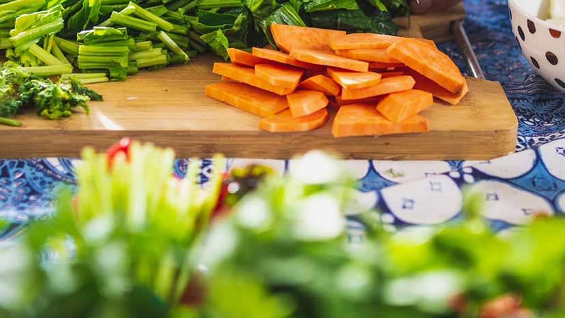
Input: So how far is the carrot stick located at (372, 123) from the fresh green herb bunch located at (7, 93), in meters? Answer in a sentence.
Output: The vector from the carrot stick located at (372, 123) to the fresh green herb bunch located at (7, 93) has a length of 0.213 m.
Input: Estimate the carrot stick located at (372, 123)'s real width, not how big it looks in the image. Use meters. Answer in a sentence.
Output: A gripper closing on the carrot stick located at (372, 123) needs an opening of about 0.018 m.
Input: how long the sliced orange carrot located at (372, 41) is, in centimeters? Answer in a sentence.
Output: Measured end to end, the sliced orange carrot located at (372, 41) is approximately 6.3 cm.
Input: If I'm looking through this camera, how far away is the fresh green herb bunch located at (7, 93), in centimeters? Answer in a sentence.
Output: In this image, the depth of the fresh green herb bunch located at (7, 93) is roughly 86.3 cm.
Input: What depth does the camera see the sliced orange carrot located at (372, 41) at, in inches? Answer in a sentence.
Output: The sliced orange carrot located at (372, 41) lies at roughly 35.7 in from the camera.
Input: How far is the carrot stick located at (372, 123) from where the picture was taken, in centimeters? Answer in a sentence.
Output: The z-distance from the camera to the carrot stick located at (372, 123) is 85.9 cm.
